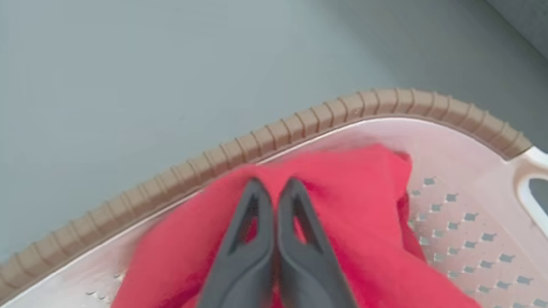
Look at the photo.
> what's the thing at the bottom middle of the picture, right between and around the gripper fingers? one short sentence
it's a piece of bright red cloth.
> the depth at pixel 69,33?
approximately 417 millimetres
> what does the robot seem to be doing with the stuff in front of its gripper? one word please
grasping
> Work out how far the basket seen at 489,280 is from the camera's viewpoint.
approximately 223 millimetres
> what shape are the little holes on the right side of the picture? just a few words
small zigzag-like slots
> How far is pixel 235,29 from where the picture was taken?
approximately 433 millimetres
